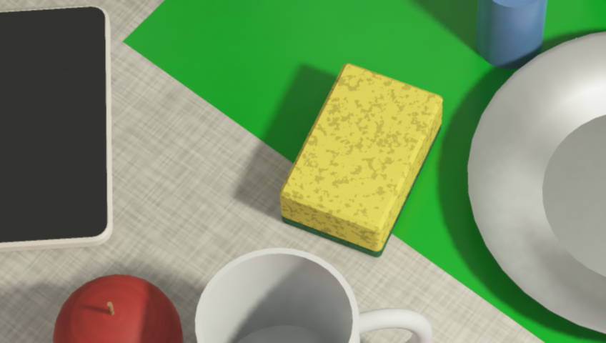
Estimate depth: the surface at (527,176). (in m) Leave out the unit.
1.170

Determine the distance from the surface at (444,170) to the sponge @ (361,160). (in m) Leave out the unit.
0.057

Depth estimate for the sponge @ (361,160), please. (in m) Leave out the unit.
1.149

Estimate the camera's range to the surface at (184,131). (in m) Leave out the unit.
1.200

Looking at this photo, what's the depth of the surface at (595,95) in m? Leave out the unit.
1.193

